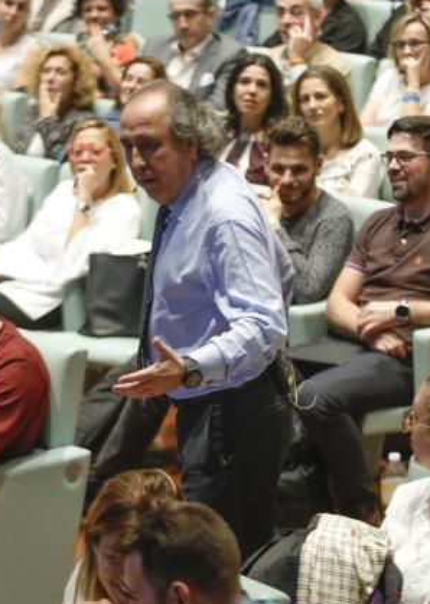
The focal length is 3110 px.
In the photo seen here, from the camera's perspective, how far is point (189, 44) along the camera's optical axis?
10.2 m

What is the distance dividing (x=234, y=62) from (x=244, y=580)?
538 cm

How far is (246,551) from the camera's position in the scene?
17.7ft

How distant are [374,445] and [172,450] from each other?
1044 millimetres

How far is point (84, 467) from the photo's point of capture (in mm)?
6053

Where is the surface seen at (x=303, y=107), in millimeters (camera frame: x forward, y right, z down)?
(8533, 243, -532)

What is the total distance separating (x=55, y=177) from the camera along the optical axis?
893 centimetres

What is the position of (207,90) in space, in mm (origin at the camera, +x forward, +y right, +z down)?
(9850, -25, -669)

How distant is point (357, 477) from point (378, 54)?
3.66m

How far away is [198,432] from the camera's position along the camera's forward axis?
520cm

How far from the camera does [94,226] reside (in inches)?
322

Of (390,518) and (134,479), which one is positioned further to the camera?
(390,518)

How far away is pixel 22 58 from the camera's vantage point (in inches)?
446

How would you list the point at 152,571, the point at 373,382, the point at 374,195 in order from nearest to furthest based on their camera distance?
the point at 152,571 → the point at 373,382 → the point at 374,195

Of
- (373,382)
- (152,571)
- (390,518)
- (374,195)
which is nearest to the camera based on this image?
(152,571)

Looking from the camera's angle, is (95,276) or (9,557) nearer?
(9,557)

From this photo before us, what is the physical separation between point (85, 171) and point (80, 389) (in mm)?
2180

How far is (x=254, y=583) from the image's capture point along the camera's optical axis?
4585mm

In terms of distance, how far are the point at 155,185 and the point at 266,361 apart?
0.34 meters

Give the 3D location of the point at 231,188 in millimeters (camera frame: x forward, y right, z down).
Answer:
(5096, 27, -185)

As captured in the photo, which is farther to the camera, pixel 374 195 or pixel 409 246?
pixel 374 195

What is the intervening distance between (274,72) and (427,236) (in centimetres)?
177

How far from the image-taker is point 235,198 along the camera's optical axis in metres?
5.07
